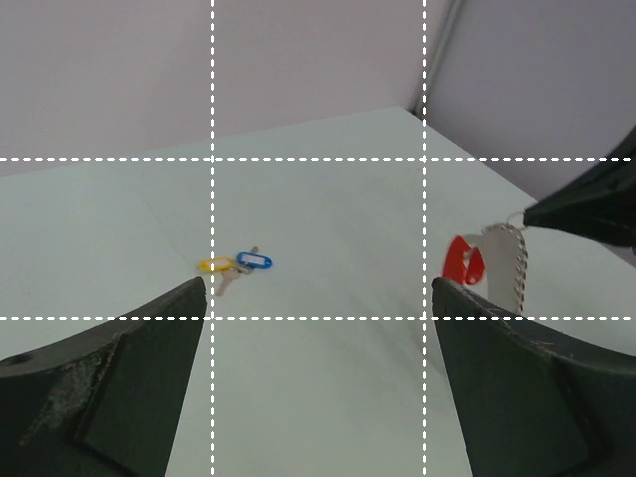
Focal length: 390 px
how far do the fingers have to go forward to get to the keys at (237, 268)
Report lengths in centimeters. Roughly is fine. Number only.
22
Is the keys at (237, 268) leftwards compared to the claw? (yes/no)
yes
